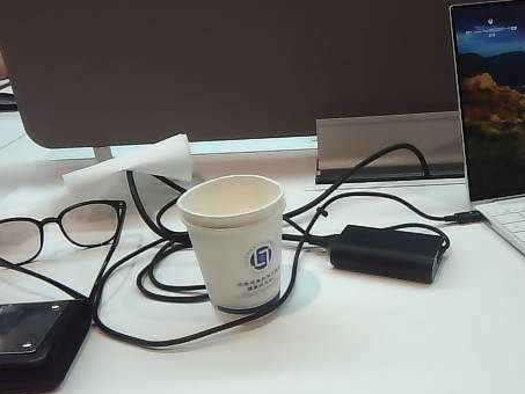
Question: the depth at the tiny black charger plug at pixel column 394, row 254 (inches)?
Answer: It's 17.1 inches away.

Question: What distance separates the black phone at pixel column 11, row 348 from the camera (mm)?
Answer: Roughly 346 millimeters from the viewpoint.

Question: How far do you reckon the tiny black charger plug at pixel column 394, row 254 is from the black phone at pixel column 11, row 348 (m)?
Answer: That's roughly 0.287 meters.

